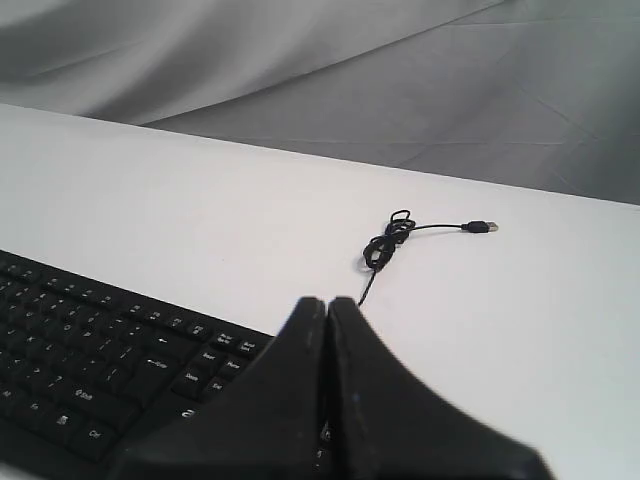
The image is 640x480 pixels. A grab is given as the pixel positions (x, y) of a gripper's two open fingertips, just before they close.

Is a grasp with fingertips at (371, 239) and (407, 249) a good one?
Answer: Yes

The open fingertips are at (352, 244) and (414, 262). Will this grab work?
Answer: Yes

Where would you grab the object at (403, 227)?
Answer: [[368, 239], [409, 252]]

